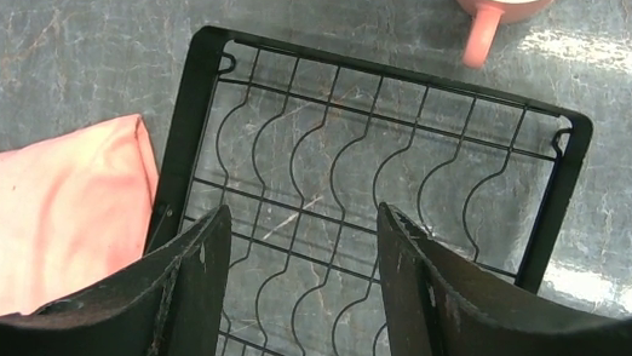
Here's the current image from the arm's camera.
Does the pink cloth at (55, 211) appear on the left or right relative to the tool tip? left
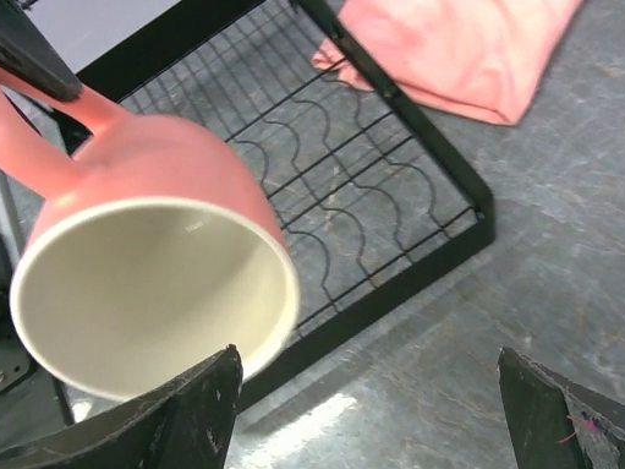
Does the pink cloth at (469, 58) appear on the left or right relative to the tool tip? right
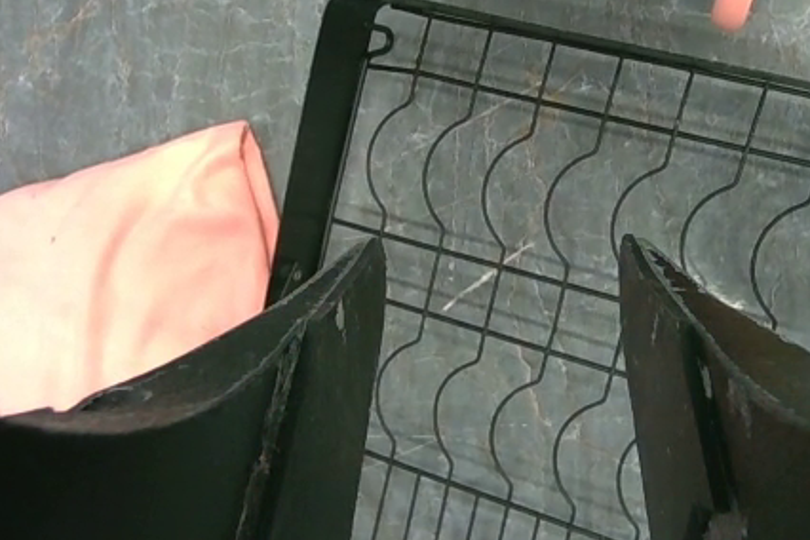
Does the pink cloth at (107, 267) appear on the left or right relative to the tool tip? left
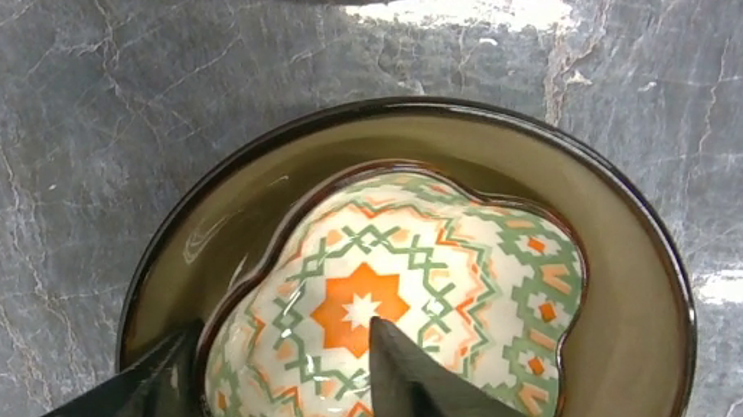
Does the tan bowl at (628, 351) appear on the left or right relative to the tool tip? right
